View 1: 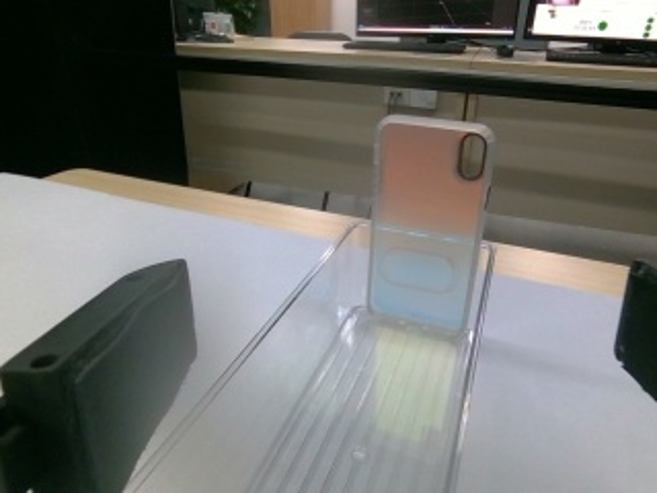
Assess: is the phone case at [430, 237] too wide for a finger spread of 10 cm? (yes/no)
No.
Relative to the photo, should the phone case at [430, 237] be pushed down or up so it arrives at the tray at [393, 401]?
Down.
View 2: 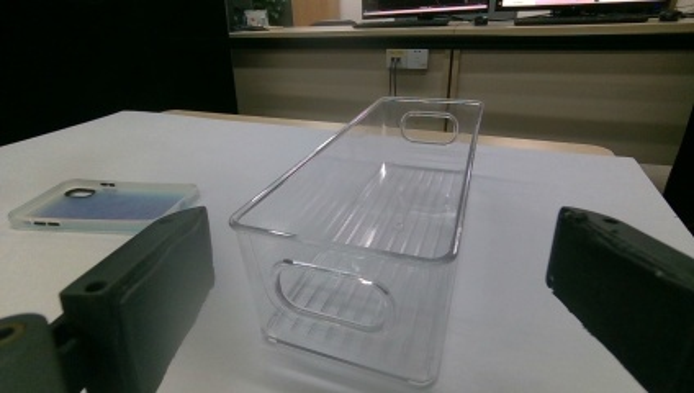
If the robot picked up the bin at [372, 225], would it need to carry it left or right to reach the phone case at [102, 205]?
Left.
